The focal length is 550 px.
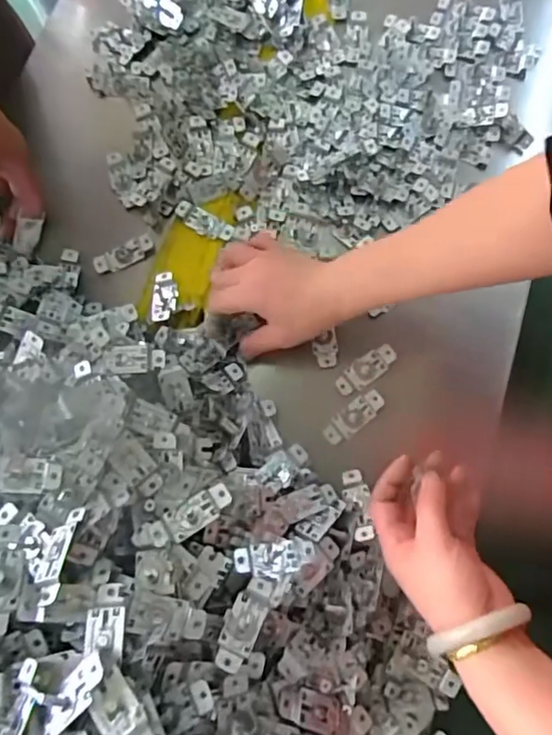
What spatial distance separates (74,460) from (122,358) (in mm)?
97

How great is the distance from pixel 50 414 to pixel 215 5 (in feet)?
1.63

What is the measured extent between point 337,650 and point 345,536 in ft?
0.29

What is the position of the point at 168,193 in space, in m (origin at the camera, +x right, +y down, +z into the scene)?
(-0.114, -0.185, 0.581)

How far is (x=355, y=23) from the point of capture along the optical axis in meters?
0.62

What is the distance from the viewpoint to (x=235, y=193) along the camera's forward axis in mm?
583

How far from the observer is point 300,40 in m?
0.61

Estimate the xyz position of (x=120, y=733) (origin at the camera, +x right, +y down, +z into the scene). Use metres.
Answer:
(-0.090, 0.212, 0.333)

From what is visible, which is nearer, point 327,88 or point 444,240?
point 444,240

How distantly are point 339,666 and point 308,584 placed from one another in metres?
0.06

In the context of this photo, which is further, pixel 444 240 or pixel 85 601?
pixel 444 240

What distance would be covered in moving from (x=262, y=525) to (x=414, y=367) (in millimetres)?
241

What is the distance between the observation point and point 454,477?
0.45 m

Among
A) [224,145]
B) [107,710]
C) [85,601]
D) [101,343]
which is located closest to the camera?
[107,710]

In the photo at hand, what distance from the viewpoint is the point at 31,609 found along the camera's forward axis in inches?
14.16

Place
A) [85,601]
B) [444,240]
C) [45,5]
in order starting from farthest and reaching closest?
[45,5] > [444,240] > [85,601]

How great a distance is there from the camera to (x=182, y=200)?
0.58 metres

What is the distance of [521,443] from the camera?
0.56 metres

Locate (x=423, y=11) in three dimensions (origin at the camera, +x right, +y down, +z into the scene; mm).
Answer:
(171, -413, 619)

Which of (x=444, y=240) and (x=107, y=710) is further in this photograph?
(x=444, y=240)

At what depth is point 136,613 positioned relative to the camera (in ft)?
1.25

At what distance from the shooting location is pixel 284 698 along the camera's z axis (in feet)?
1.36

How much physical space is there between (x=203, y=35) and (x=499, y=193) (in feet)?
1.38
